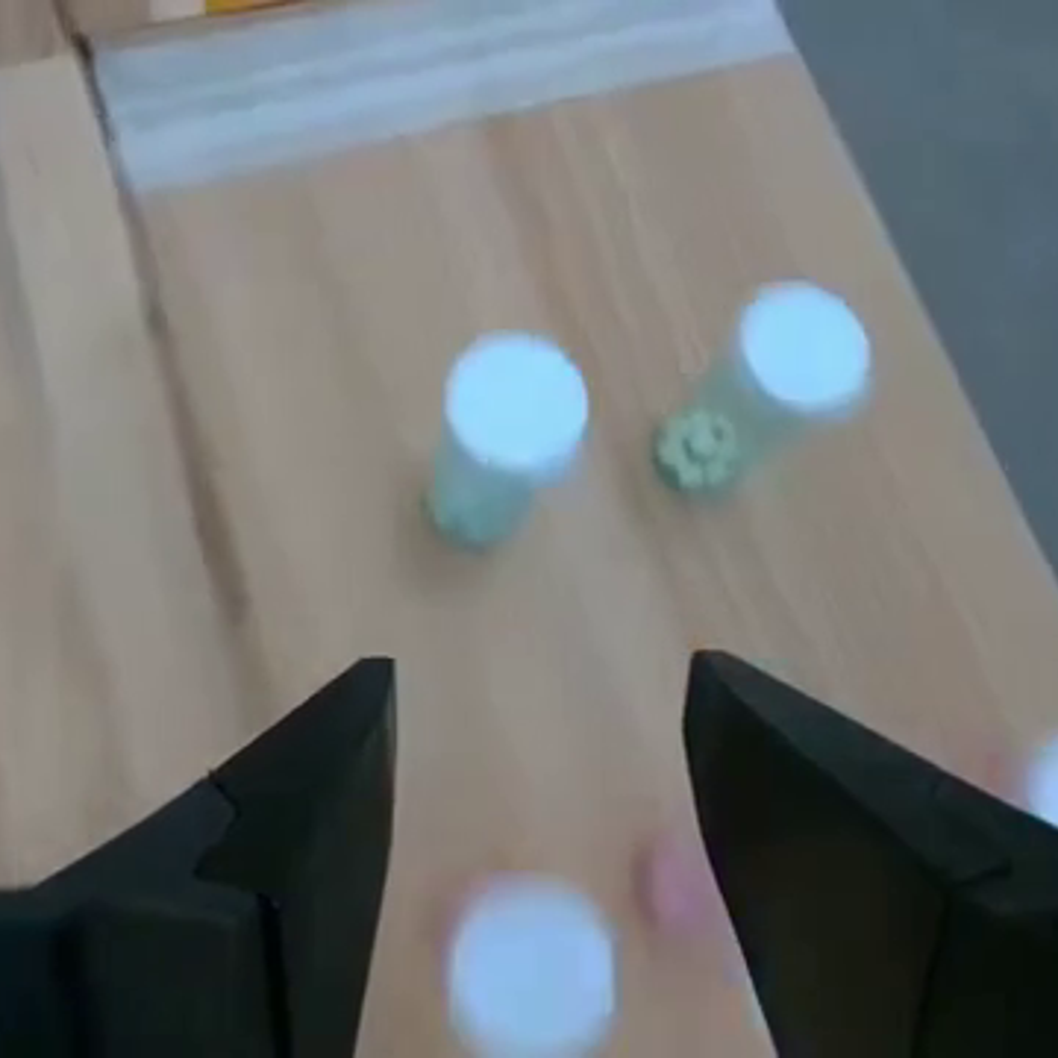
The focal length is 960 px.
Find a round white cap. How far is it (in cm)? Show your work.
Location: (530, 959)
Endpoints: (451, 966), (612, 966)
Apparent span = 612 - 451 = 161 px
Real span ≈ 2.5 cm
Distance from the camera = focal length × real span / apparent span = 960 × 2.5 / 161 = 14.9 cm
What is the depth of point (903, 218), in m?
1.371
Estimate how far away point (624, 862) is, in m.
0.211
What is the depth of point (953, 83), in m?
1.449
